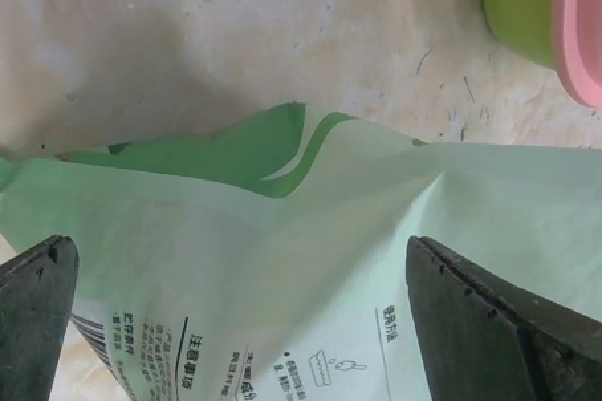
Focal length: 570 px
Question: how far in front of the tool tip is the light green bag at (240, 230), along the approach
Answer: 1.4 inches

